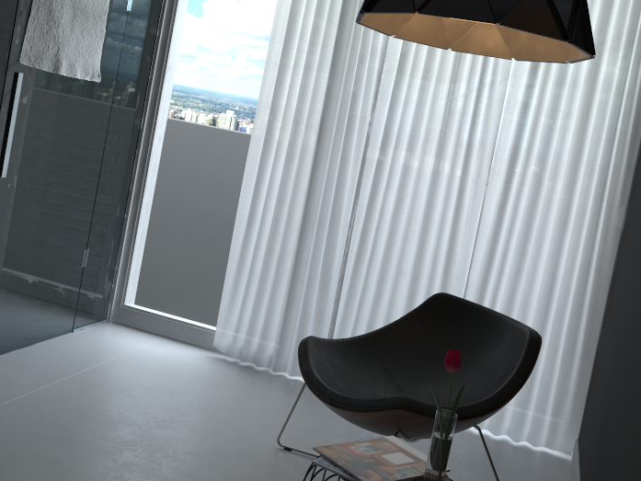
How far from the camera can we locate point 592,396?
3.53 metres

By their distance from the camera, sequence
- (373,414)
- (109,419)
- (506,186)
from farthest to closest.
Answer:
1. (506,186)
2. (109,419)
3. (373,414)

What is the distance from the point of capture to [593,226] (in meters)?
3.69

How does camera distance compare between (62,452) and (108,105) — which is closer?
(62,452)

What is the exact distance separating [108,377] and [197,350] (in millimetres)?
720

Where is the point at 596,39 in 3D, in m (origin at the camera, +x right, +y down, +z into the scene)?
(1.25, -0.91, 3.65)

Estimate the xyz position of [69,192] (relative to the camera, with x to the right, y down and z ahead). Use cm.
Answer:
(-121, -23, 390)

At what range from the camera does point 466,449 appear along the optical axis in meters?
3.70

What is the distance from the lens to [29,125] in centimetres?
348

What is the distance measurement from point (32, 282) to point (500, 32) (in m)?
2.52

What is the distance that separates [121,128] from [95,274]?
787 mm

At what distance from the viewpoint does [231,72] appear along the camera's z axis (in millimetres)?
4310

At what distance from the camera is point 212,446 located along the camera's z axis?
3189mm

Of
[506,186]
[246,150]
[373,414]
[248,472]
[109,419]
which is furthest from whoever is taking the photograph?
[246,150]

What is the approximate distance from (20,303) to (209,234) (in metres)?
1.08

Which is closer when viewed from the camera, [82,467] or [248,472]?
[82,467]

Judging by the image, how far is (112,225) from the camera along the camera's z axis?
4362 millimetres

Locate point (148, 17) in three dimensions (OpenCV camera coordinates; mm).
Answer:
(-910, -1175, 4202)

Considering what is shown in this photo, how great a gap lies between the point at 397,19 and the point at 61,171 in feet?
7.02

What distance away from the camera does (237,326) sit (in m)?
4.26

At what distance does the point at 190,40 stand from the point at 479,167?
172 centimetres

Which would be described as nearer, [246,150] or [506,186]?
[506,186]

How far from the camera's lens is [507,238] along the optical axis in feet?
12.6
